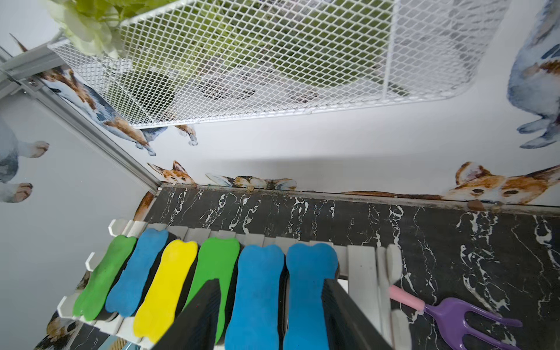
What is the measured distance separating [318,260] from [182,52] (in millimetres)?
207

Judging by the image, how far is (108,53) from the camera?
171mm

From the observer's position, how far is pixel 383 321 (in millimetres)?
130

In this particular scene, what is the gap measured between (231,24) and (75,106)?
59.2 cm

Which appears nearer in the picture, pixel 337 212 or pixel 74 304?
pixel 74 304

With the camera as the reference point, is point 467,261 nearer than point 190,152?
Yes

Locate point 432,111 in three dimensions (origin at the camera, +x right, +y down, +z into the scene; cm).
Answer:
(24.9, -9.5, 30.2)

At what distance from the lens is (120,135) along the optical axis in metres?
0.57

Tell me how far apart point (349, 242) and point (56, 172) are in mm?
737

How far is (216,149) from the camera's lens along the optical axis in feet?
1.69

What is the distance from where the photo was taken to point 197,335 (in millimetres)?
63

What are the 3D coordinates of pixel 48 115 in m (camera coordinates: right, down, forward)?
(-0.548, -0.144, 0.482)

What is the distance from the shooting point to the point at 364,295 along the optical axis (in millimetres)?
141

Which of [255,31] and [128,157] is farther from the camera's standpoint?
[128,157]

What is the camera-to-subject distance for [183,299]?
161 mm

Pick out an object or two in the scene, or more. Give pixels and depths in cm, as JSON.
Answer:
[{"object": "green eraser", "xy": [218, 263], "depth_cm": 16.5}]

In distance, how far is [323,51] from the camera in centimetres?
16.5

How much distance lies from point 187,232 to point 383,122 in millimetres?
342
